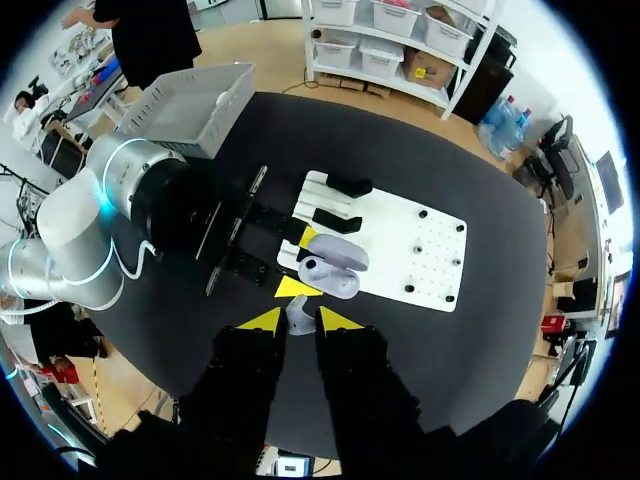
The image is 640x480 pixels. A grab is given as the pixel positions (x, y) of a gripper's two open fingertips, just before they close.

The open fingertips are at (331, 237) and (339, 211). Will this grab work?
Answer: Yes

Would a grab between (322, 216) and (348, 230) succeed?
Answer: No

